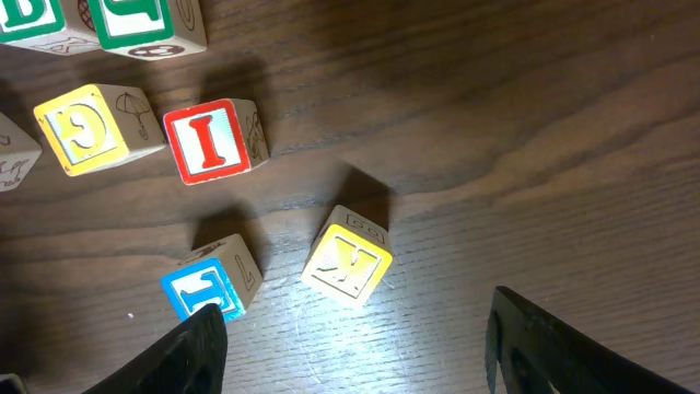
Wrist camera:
Can you tell me if the blue-bordered wooden cube at <217, 278> is right or left of the yellow block at <348, 263> in this shot?
Left

is the yellow block at <348, 263> narrow enough for a gripper opening of 1 centimetre?
Nope

